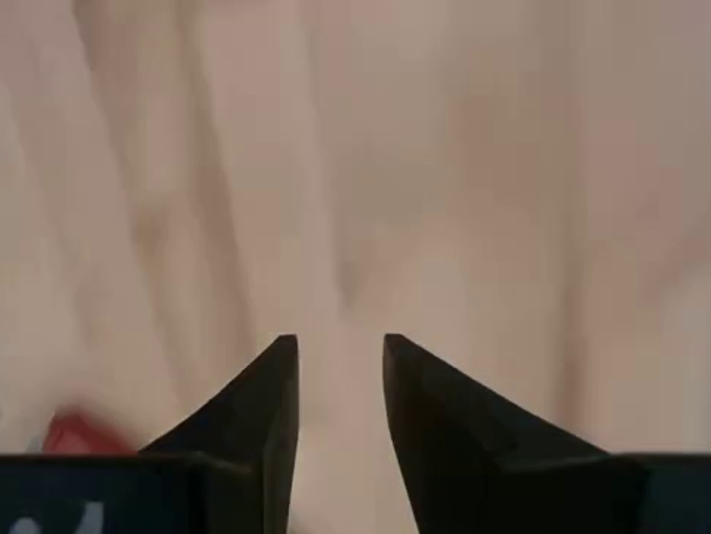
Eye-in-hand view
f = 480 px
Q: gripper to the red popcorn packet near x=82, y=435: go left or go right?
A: Going by the photo, left.
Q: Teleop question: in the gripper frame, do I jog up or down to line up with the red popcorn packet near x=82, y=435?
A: Shift down.
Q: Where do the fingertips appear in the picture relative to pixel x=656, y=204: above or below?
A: In the picture, the fingertips are below pixel x=656, y=204.
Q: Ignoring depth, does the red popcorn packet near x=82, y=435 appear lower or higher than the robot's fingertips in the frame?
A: The red popcorn packet near x=82, y=435 is lower in the frame.
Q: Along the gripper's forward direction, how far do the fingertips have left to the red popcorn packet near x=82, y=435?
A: The red popcorn packet near x=82, y=435: 11.0 centimeters.
